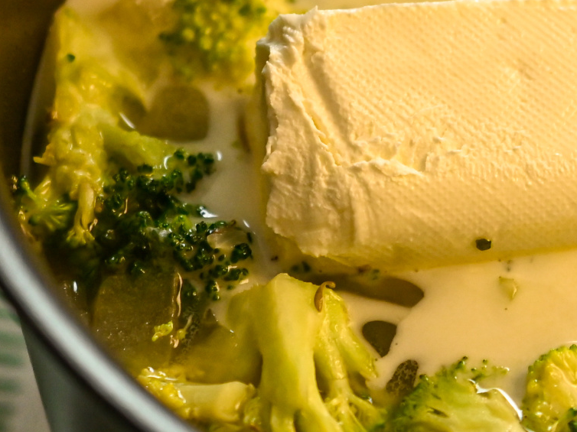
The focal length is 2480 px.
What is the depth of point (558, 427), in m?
0.409
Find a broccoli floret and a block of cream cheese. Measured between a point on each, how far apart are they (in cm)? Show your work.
Broccoli floret: at (119, 185), depth ≈ 43.6 cm
Block of cream cheese: at (516, 118), depth ≈ 43.1 cm
Gap across the image ≈ 7.1 cm
Depth gap = 43.6 − 43.1 = 0.5 cm
Total distance = √(gap across the image² + depth gap²) = √(7.1² + 0.5²) = 7.1 cm
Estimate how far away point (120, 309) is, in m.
0.422
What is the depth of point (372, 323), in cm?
42.8
